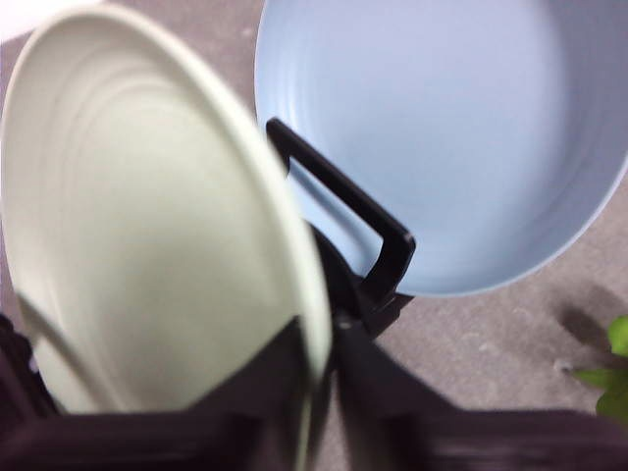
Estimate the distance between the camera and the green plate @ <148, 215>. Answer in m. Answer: 0.171 m from the camera.
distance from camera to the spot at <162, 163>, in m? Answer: 0.160 m, roughly.
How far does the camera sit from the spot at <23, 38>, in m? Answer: That's 0.408 m.
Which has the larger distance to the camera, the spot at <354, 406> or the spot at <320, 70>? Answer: The spot at <320, 70> sits farther back.
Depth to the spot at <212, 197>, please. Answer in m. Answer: Close to 0.150 m.
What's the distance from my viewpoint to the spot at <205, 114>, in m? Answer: About 0.145 m.
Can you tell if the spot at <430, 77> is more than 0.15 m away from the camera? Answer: Yes
